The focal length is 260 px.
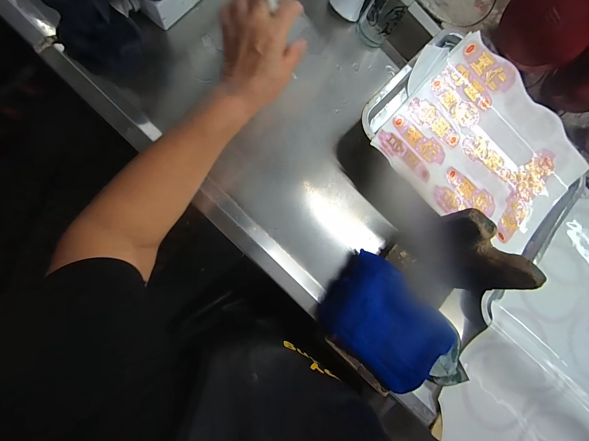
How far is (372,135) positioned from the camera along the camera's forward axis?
350mm

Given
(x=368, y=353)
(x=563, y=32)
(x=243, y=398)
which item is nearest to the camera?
(x=243, y=398)

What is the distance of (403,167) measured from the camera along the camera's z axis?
13.97 inches

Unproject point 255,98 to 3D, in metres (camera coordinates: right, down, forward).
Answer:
(-0.046, -0.143, 0.301)

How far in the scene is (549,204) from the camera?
1.368 ft

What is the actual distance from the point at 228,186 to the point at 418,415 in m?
0.458

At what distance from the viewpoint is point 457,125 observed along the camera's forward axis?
40.5 centimetres

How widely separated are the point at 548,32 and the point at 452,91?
16.5cm

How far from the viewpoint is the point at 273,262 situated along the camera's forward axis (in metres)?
0.384

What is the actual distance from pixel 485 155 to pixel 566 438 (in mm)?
481

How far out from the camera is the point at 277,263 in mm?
385

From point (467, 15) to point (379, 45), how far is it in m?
0.173

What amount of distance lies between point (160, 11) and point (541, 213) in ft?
2.150

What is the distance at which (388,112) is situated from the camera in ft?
1.253

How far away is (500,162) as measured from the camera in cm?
40.9

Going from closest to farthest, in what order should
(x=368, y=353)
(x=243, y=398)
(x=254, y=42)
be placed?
(x=243, y=398), (x=254, y=42), (x=368, y=353)

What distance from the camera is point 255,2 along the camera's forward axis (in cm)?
28.0

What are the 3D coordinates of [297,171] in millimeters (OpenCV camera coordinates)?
(4, -79, 413)

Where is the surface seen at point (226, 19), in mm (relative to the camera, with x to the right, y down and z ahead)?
(-78, -229, 293)

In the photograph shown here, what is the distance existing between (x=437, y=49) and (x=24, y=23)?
1.964 ft

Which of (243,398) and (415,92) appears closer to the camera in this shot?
(243,398)

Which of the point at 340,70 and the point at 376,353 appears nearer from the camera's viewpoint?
the point at 376,353
